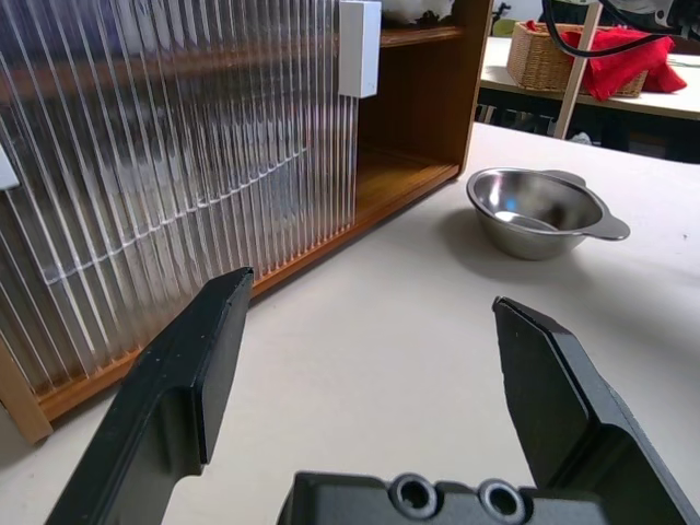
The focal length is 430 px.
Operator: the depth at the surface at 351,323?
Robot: Around 29.4 centimetres.
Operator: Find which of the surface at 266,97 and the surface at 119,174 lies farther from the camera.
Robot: The surface at 266,97.
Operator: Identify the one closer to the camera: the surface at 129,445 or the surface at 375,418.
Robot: The surface at 129,445.
